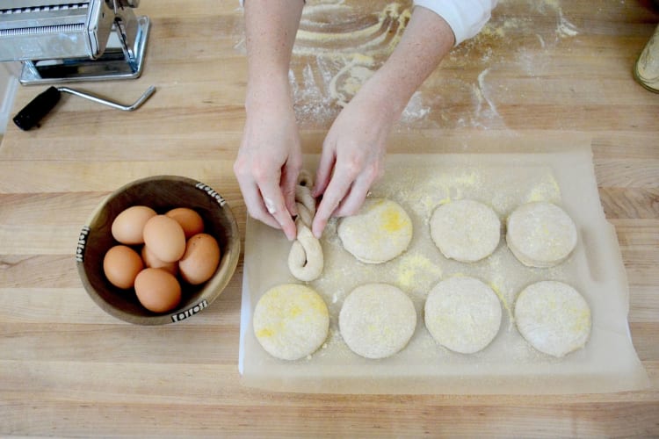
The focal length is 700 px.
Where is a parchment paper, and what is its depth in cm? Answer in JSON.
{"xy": [425, 268], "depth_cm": 83.7}
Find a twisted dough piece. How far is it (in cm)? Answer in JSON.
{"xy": [305, 239], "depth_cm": 80.7}
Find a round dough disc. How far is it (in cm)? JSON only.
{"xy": [291, 321], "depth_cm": 78.6}
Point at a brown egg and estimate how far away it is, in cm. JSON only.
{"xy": [199, 259], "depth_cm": 76.1}
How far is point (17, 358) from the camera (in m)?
0.80
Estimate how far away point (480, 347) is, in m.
0.78
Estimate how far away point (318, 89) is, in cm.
94.1
